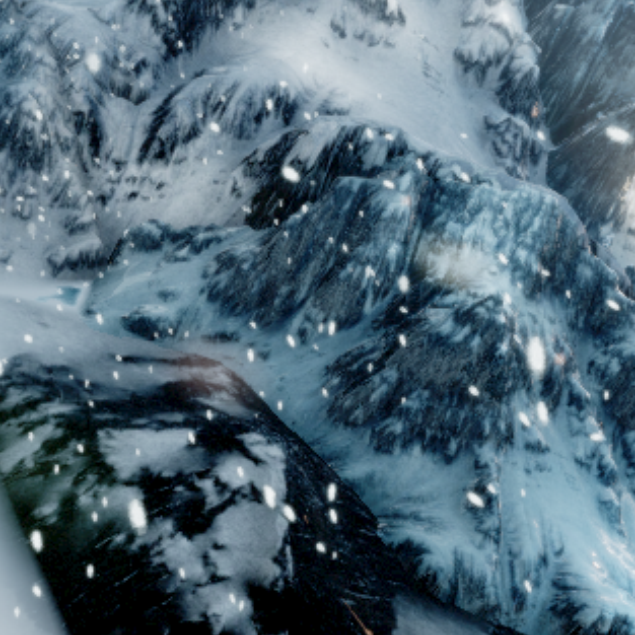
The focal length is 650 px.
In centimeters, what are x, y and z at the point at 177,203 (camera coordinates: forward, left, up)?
(1441, 304, 250)

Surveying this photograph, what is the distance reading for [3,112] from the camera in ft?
42.0

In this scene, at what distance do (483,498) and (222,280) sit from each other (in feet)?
21.2

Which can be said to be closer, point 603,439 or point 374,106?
point 603,439

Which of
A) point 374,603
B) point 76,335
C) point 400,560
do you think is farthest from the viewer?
point 76,335

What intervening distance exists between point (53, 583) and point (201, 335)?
6.03 metres

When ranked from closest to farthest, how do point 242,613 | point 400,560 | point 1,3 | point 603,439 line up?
point 242,613
point 400,560
point 603,439
point 1,3

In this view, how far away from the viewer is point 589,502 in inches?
425

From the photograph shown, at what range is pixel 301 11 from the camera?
2153cm

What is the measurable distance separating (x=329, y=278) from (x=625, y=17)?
22402 millimetres

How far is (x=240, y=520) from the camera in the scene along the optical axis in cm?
701

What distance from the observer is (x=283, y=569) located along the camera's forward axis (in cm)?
665

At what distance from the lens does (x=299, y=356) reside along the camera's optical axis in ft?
38.9

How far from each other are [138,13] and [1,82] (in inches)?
162

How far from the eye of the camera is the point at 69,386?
931cm

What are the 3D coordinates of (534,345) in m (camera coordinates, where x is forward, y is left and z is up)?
(12.05, -4.12, -0.53)

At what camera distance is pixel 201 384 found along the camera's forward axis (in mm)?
10287

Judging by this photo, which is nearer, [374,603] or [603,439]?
[374,603]

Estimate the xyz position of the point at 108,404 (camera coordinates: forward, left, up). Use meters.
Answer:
(8.94, 2.80, -1.17)

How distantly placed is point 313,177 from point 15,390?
23.4 ft

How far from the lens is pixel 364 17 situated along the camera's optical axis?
2277 centimetres

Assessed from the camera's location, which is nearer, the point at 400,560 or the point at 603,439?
the point at 400,560

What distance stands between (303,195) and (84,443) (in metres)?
7.36
